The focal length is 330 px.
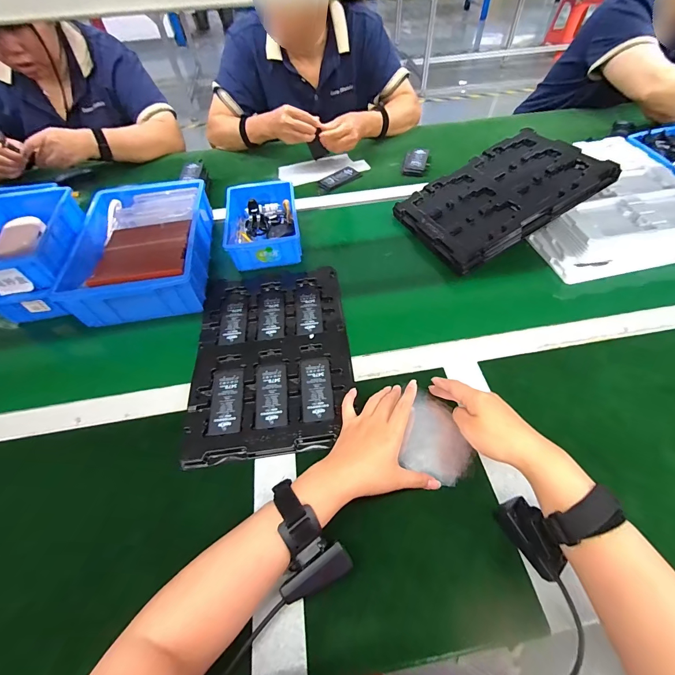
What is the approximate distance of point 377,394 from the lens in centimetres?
42.9

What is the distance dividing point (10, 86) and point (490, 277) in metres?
1.314

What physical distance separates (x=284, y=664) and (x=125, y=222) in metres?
0.706

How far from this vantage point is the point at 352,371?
1.586 ft

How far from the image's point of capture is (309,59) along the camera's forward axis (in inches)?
35.51

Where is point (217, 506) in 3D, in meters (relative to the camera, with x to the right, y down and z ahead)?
(-0.142, 0.203, 0.395)

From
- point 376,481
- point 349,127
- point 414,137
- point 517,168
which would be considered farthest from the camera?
point 414,137

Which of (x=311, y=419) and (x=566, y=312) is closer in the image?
(x=311, y=419)

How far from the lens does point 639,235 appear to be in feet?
1.816

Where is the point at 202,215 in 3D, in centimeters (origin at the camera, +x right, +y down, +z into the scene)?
(-27.0, -24.3, 68.4)

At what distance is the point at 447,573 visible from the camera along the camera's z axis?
12.95 inches

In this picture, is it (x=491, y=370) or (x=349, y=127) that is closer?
(x=491, y=370)

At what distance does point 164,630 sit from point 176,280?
42.6cm

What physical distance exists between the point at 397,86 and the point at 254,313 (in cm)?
80.1

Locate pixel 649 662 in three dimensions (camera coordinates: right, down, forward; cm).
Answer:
(22.3, 23.3, 22.3)

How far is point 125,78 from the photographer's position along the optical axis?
0.925 m

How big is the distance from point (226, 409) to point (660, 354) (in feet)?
2.079

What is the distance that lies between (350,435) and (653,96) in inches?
41.22

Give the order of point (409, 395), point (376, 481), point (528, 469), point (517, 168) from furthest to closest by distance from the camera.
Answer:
point (517, 168) > point (409, 395) > point (376, 481) > point (528, 469)

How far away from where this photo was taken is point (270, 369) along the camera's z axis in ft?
1.618

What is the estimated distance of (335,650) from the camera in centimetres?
30.4

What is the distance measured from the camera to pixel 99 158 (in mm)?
861

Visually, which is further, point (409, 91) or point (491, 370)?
point (409, 91)
